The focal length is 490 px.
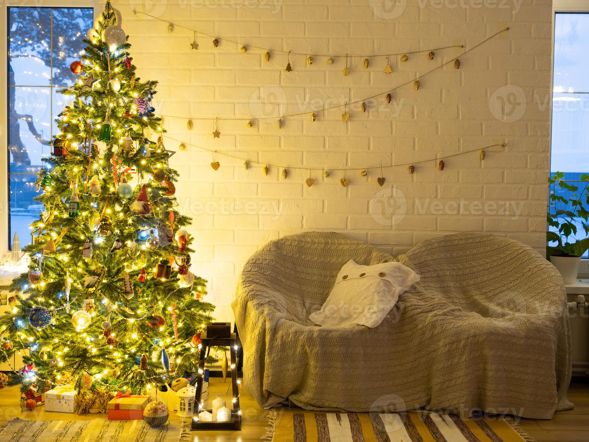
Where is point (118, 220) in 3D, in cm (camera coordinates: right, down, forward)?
(-79, 0, 222)

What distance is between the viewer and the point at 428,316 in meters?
2.22

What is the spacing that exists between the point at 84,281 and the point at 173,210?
524 mm

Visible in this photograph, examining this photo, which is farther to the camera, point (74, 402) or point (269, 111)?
point (269, 111)

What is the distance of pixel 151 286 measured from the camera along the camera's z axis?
2.34 m

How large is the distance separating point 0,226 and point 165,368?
1.49m

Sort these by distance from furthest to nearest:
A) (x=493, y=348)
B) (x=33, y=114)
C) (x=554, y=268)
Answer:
1. (x=33, y=114)
2. (x=554, y=268)
3. (x=493, y=348)

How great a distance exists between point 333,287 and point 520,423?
104 centimetres

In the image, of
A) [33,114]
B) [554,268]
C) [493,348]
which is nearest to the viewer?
[493,348]

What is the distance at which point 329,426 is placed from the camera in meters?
2.04

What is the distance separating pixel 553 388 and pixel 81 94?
246cm

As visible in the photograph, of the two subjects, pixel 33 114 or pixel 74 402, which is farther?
pixel 33 114

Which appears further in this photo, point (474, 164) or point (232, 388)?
point (474, 164)

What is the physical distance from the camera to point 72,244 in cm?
218

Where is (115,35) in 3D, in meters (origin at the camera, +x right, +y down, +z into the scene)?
(-0.80, -0.83, 2.21)

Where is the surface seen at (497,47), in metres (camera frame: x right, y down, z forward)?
(1.17, -1.00, 2.83)

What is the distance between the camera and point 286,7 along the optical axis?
2840 millimetres

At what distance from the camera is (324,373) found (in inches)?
83.4

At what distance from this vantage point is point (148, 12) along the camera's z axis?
9.40 feet

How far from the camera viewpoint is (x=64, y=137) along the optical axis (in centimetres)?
219

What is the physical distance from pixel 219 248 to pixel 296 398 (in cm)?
104

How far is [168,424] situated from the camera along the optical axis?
212 centimetres

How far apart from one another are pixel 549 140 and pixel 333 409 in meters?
1.95
